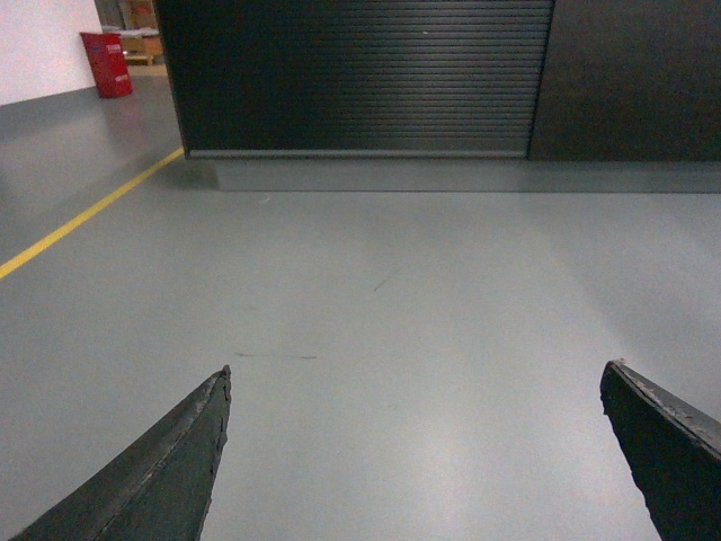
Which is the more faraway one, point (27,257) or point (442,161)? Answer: point (442,161)
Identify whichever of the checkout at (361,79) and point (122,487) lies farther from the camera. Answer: the checkout at (361,79)
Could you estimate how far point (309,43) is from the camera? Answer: 158 centimeters
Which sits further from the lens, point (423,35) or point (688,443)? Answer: point (423,35)
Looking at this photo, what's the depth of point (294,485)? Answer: 75 centimeters
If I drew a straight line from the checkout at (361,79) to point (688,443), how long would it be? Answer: 174 centimeters
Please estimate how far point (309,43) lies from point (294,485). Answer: 144 centimeters
